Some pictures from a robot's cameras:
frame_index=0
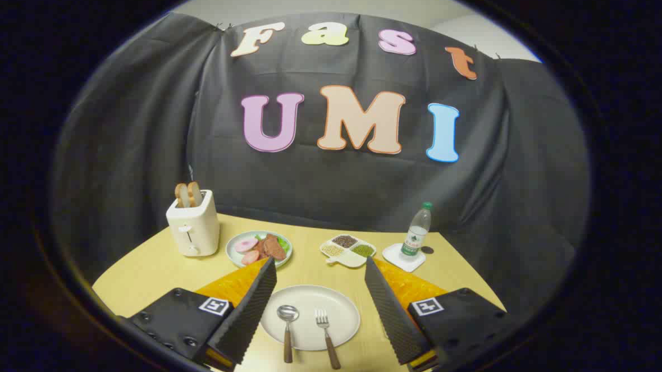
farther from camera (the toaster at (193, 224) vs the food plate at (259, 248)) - The food plate
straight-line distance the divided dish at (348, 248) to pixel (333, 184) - 319 mm
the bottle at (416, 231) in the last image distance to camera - 503 mm
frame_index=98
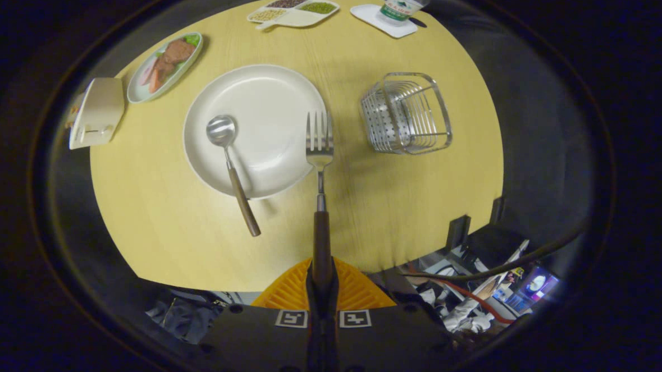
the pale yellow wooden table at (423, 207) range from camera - 301 mm
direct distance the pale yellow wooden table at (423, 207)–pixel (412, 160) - 99 mm
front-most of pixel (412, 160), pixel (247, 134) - Pixel (247, 134)
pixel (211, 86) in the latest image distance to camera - 185 mm
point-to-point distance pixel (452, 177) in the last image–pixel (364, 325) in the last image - 346 mm
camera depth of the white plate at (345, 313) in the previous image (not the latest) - 297 mm
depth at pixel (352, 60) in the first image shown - 611 mm
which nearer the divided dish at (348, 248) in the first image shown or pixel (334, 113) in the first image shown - The divided dish at (348, 248) in the first image shown
